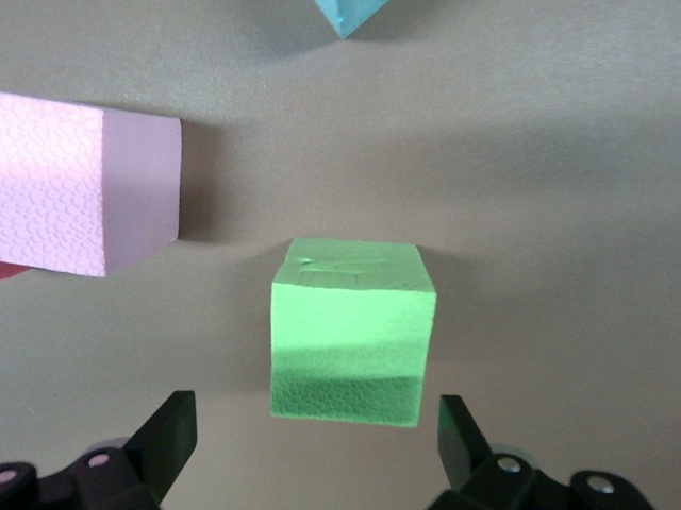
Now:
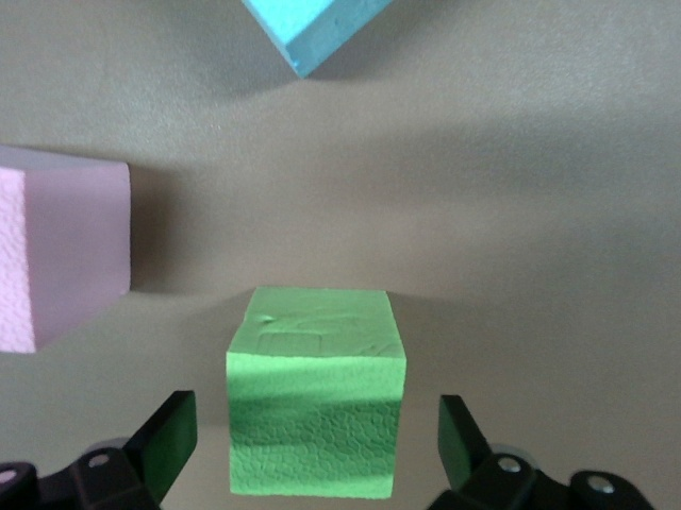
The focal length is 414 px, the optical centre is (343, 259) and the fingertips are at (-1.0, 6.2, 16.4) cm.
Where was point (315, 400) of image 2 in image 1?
[351, 330]
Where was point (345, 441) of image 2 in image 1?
[377, 371]
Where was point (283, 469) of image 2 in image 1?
[319, 395]
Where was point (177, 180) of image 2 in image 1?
[224, 135]
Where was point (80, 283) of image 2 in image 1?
[140, 221]
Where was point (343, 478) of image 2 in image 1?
[373, 405]
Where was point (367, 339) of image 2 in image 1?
[400, 278]
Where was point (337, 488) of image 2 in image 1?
[367, 414]
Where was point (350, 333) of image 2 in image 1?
[383, 273]
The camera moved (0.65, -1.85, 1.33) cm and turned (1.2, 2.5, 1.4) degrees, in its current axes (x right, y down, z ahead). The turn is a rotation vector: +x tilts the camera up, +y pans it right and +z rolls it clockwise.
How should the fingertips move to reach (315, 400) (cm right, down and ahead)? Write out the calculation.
Same point in image 1: (351, 330)
Lens distortion: small
Without the rotation = (351, 330) rotated by (-1.2, -2.5, -1.4) degrees = (335, 339)
Shift in y = 339 - 400 = -61 px
Pixels from centre = 339 - 259 = 80 px
Depth = (focal length * move down - pixels from centre * move ahead) / shift = (414 * (-1.85) - 80 * 1.33) / (-61) = (-765.9 - 106.4) / (-61) = -872.3 / (-61) = 14.3 cm
Right of the camera = (x - centre x) * depth / focal length = (315 - 343) * 14.3 / 414 = -1.0 cm
Down from the camera = (y - centre y) * depth / focal length = (400 - 259) * 14.3 / 414 = 4.9 cm
Offset = (right, down, depth) - fingertips = (-1.0, 4.9, 14.3) - (-1.0, 6.2, 16.4) = (0.0, -1.3, -2.1) cm
Would closing now pinch that exact spot? maybe
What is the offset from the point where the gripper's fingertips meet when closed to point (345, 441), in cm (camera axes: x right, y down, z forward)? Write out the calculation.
Same point in image 1: (377, 371)
Lens distortion: small
Without the rotation = (377, 371) rotated by (-1.2, -2.5, -1.4) degrees = (362, 379)
Shift in y = 379 - 441 = -62 px
Pixels from centre = 379 - 259 = 120 px
Depth = (focal length * move down - pixels from centre * move ahead) / shift = (414 * (-1.85) - 120 * 1.33) / (-62) = (-765.9 - 159.6) / (-62) = -925.5 / (-62) = 14.9 cm
Right of the camera = (x - centre x) * depth / focal length = (345 - 343) * 14.9 / 414 = 0.1 cm
Down from the camera = (y - centre y) * depth / focal length = (441 - 259) * 14.9 / 414 = 6.6 cm
Offset = (right, down, depth) - fingertips = (0.1, 6.6, 14.9) - (-1.0, 6.2, 16.4) = (1.1, 0.4, -1.5) cm
Would closing now pinch that exact spot? yes
